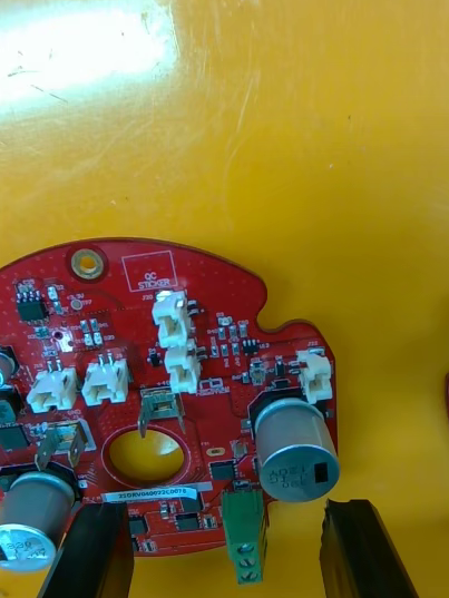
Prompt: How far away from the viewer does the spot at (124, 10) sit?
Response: Somewhere near 84 millimeters.

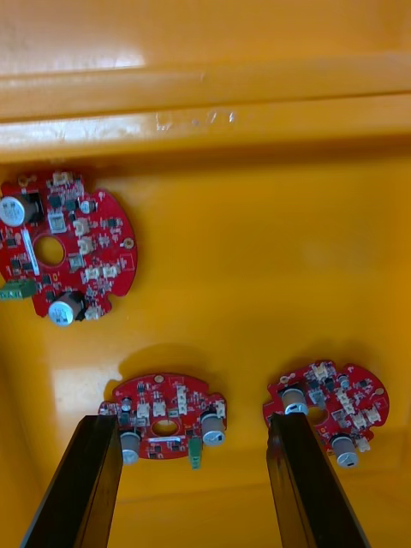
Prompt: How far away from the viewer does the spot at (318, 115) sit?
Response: Somewhere near 135 millimeters.

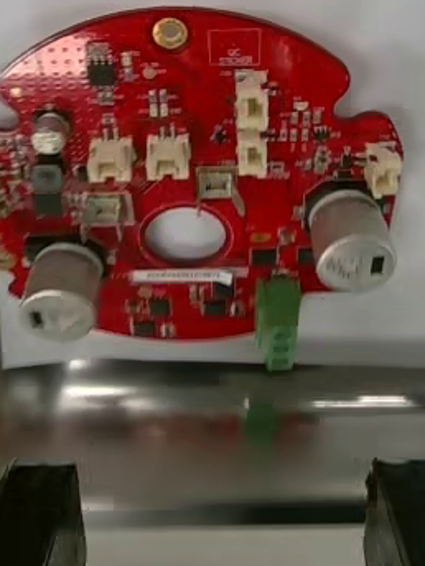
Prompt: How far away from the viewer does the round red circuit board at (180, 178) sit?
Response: Somewhere near 133 millimeters.

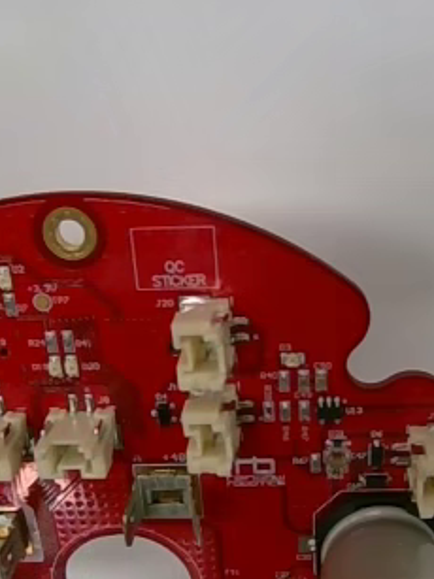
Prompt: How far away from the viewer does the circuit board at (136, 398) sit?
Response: Somewhere near 98 millimeters.

